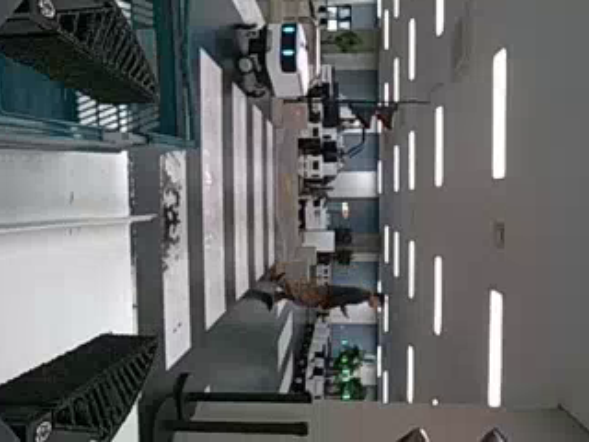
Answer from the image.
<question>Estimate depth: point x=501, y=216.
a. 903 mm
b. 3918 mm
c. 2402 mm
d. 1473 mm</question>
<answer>b.</answer>
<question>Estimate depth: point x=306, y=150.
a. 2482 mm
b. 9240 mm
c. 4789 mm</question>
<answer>b.</answer>
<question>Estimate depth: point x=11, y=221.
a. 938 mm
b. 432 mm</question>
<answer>b.</answer>
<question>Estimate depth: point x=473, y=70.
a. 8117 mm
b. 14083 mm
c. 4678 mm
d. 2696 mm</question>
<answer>c.</answer>
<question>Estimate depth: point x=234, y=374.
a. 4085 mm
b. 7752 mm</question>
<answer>a.</answer>
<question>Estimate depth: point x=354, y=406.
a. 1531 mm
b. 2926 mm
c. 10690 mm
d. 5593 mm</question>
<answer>b.</answer>
